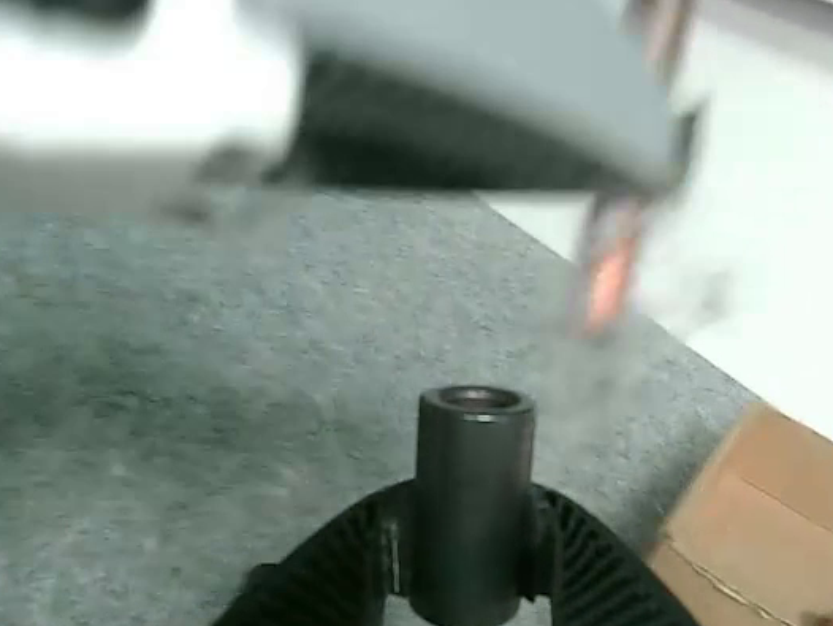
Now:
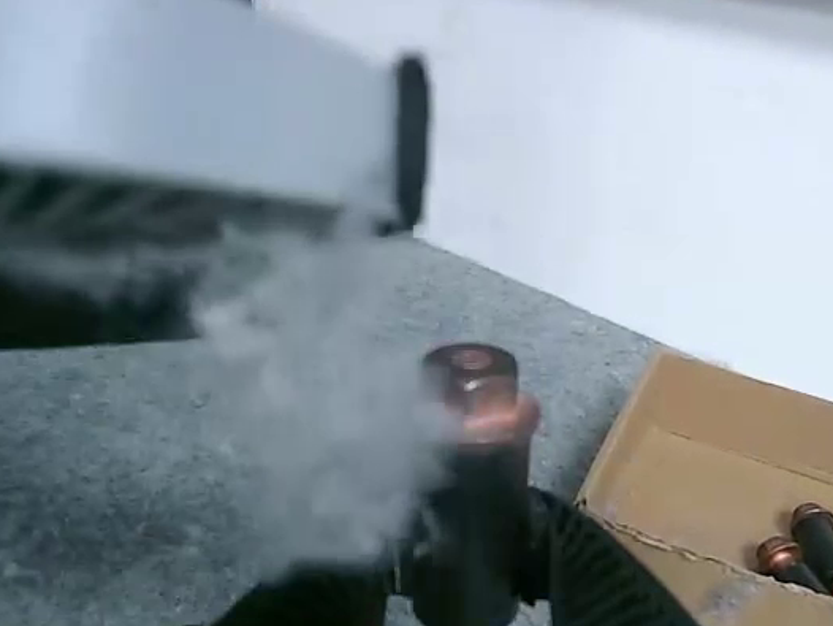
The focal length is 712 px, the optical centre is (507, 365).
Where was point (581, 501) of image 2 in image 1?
[664, 534]
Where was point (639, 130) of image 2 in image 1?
[777, 174]
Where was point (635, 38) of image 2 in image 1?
[796, 83]
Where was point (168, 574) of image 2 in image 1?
[257, 509]
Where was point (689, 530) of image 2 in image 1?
[753, 585]
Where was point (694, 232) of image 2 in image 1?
[811, 287]
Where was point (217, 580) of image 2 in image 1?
[300, 526]
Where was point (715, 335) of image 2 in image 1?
[807, 394]
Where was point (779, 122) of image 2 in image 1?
out of view
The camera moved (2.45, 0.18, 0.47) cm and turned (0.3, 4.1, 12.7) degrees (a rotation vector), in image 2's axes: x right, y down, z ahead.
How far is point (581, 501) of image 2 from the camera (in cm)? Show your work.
In image 1: (664, 534)
Lens distortion: small
With the camera's turn undone = (664, 534) rotated by (-0.3, -4.1, -12.7) degrees = (645, 503)
Disparity in x = 645 - 581 = 64 px
Pixels from centre = 645 - 507 = 138 px
Depth = (focal length * move right - pixels from centre * move ahead) / disparity = (712 * 2.45 - 138 * 0.47) / 64 = (1744.4 - 64.86) / 64 = 1679.54 / 64 = 26.2 cm
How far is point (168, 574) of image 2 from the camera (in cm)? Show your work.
In image 1: (257, 509)
Lens distortion: small
With the camera's turn undone = (257, 509) rotated by (-0.3, -4.1, -12.7) degrees = (238, 575)
Disparity in x = 238 - 168 = 70 px
Pixels from centre = 238 - 507 = -269 px
Depth = (focal length * move right - pixels from centre * move ahead) / disparity = (712 * 2.45 - (-269) * 0.47) / 70 = (1744.4 - (-126.43)) / 70 = 1870.83 / 70 = 26.7 cm
